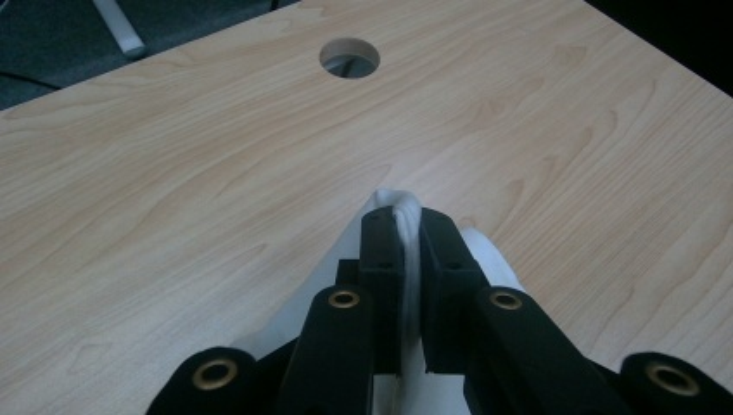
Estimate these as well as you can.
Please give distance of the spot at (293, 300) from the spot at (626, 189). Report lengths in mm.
241 millimeters
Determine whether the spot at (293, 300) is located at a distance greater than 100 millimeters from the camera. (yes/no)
Yes
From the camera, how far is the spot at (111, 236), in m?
0.219 meters
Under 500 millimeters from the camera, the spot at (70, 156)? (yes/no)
Yes
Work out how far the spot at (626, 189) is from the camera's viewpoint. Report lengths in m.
0.264 meters
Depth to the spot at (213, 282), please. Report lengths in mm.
211 millimeters
